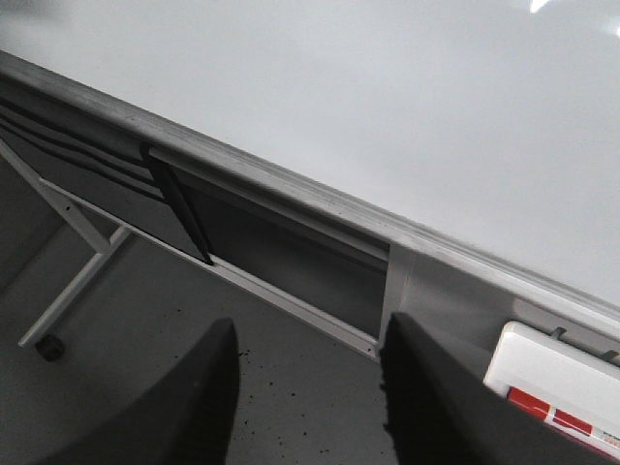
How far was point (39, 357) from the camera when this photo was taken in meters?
1.147

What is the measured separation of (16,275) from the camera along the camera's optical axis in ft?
4.102

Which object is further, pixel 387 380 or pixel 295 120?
pixel 295 120

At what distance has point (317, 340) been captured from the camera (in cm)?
112.1

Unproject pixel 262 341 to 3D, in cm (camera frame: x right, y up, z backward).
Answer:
(-12.3, -28.3, -112.7)

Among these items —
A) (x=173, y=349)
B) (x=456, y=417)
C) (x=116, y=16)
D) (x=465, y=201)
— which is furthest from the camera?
(x=173, y=349)

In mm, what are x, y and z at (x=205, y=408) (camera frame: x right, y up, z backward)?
(-19, -33, -84)

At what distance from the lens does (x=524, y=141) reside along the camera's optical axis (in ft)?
0.831

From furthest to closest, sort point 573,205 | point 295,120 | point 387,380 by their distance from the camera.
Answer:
1. point 295,120
2. point 573,205
3. point 387,380

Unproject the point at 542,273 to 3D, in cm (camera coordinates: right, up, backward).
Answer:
(13.7, -3.1, -28.7)

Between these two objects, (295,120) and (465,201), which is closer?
(465,201)

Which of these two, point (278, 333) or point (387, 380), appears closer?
point (387, 380)

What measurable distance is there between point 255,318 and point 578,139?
998 mm

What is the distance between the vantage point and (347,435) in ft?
3.288

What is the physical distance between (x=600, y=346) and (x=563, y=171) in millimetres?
203

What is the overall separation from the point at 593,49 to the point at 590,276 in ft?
0.415

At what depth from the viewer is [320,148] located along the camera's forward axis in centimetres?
32.3

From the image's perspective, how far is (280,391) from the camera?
1.062 m

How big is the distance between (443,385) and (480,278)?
9.25 inches

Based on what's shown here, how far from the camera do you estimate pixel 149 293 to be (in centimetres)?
120.7

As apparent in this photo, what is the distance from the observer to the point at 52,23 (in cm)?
39.7

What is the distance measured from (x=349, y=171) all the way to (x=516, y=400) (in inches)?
9.60

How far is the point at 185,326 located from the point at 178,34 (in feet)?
3.039
